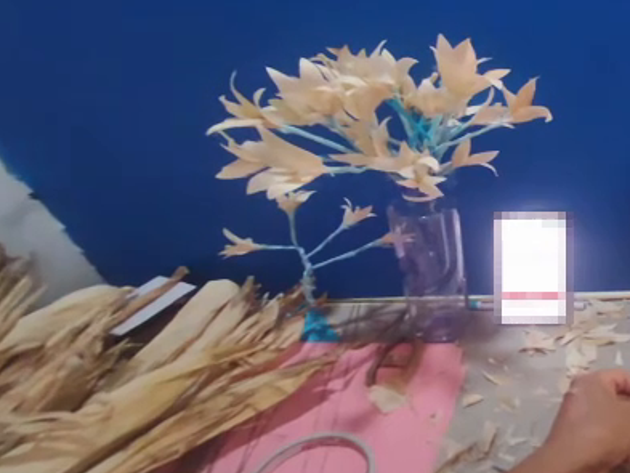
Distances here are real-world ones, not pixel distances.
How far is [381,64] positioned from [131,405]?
367 millimetres

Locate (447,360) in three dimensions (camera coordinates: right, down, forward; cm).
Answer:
(11.9, 16.4, 51.0)

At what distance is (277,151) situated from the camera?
0.324 metres

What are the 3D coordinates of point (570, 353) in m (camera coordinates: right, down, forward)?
(0.233, 0.161, 0.469)

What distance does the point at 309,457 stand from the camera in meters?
0.459

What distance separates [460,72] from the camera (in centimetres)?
31.2

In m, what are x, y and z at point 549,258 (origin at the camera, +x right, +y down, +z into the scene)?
(0.230, 0.037, 0.507)

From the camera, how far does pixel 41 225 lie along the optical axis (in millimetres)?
638

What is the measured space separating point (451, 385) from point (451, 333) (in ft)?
0.256

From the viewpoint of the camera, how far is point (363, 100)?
0.341 meters

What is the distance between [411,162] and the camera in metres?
0.334

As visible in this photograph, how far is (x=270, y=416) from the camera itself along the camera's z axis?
51.4cm

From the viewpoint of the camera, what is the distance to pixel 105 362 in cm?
55.8

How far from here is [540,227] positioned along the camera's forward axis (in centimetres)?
50.4
